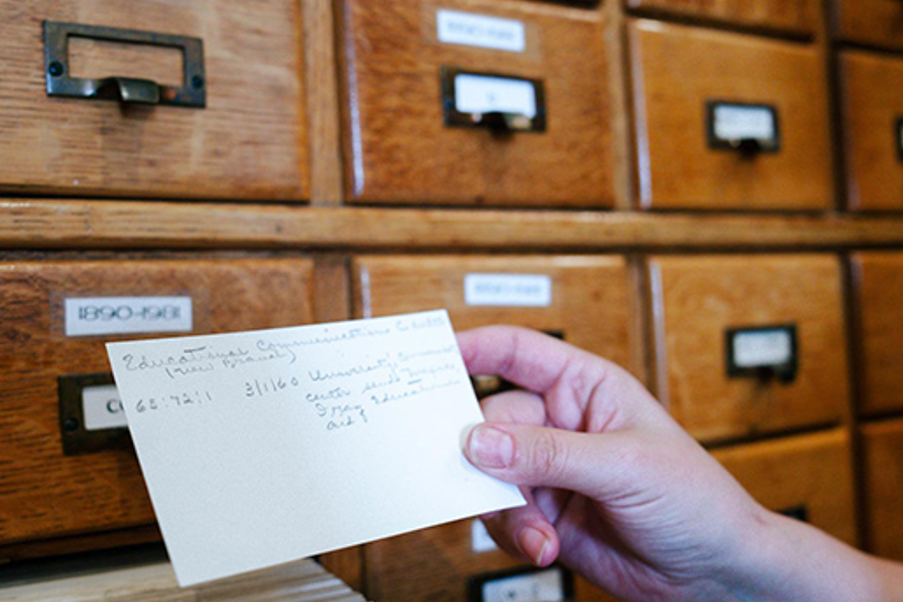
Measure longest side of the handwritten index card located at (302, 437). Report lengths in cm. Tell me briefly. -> 11.3 centimeters.
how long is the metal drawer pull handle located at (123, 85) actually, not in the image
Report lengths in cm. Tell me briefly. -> Roughly 7.1 centimeters.
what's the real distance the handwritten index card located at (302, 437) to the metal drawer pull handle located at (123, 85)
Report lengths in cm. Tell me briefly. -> Roughly 17.9 centimeters.
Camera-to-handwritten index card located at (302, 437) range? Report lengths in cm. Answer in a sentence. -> The handwritten index card located at (302, 437) sits about 30.8 centimeters away.
